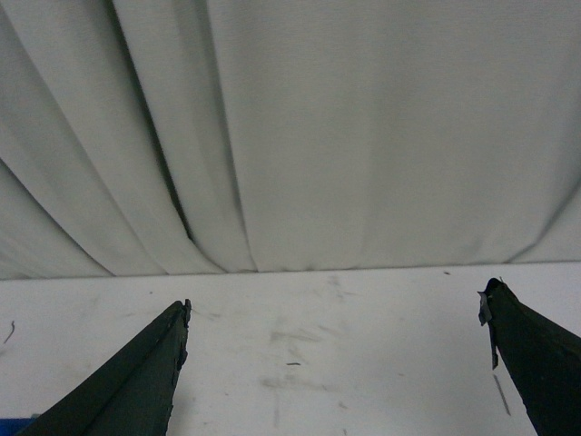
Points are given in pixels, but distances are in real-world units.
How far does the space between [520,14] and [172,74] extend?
0.252 meters

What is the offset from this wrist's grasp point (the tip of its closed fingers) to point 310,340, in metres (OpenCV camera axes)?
(0.014, 0.115, 0.322)

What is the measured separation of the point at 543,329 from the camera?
79 mm

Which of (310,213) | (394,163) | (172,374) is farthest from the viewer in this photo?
(310,213)

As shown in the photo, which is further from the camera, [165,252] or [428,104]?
[165,252]

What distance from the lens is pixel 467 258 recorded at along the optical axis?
45.8 cm

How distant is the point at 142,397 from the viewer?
0.249 feet

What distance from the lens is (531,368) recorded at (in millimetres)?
82

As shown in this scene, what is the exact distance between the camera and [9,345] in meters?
0.464

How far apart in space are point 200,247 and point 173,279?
0.332 ft

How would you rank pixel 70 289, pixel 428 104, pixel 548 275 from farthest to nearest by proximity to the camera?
pixel 70 289 → pixel 548 275 → pixel 428 104

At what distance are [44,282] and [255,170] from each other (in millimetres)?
417

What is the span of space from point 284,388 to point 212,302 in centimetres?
15.3

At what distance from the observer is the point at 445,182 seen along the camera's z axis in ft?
1.160

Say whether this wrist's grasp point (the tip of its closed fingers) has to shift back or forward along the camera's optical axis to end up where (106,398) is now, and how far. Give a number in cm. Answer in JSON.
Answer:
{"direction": "back", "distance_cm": 3.4}

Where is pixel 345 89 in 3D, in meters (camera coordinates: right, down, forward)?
(0.043, -0.106, 0.287)

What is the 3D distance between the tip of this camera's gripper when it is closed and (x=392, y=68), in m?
0.234

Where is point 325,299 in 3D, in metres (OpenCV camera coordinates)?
(0.044, 0.098, 0.463)

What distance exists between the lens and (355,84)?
28.4 centimetres

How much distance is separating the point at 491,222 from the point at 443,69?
20.3cm

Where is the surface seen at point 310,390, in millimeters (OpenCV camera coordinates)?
(21, 176, 378)

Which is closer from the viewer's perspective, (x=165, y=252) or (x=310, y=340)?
(x=310, y=340)

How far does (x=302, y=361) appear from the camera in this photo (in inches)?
15.90

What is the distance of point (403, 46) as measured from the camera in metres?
0.263

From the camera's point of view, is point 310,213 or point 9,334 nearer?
point 310,213

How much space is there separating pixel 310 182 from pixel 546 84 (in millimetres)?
206

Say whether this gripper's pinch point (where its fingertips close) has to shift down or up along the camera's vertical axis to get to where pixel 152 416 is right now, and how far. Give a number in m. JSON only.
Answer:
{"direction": "down", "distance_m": 0.021}
